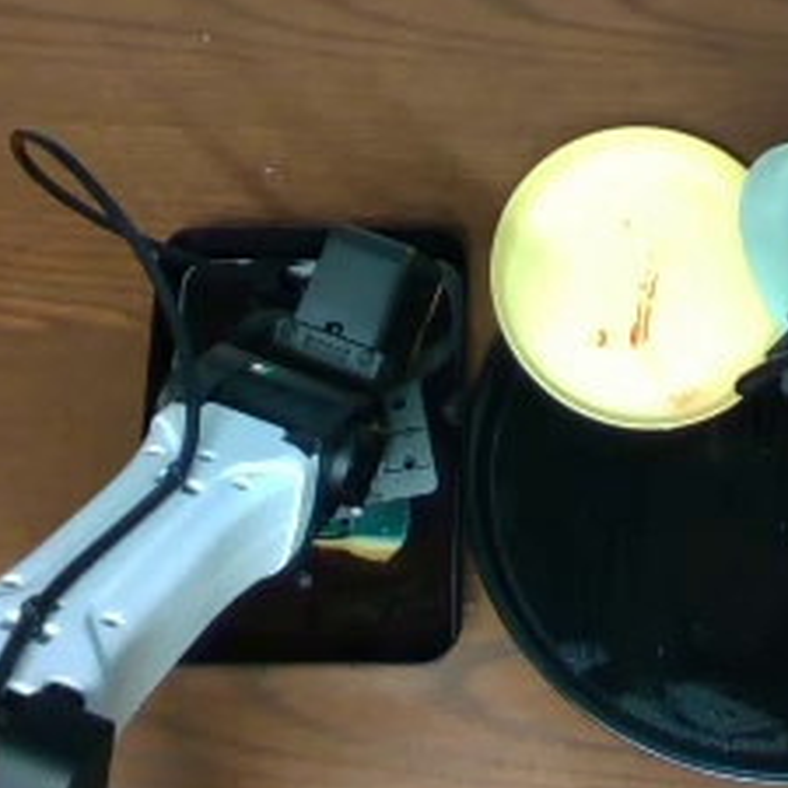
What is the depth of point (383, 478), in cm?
81.2
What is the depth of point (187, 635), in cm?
55.8
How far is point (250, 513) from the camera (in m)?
0.575
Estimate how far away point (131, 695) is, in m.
0.518
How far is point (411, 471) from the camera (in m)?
0.812
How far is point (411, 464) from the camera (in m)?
0.812
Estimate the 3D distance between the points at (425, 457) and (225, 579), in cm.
24.6
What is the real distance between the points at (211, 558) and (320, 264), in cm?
18.1
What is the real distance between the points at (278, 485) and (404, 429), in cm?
22.6
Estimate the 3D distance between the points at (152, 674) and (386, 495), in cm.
28.6
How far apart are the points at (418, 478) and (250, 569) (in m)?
0.224
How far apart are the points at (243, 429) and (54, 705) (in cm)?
17.4
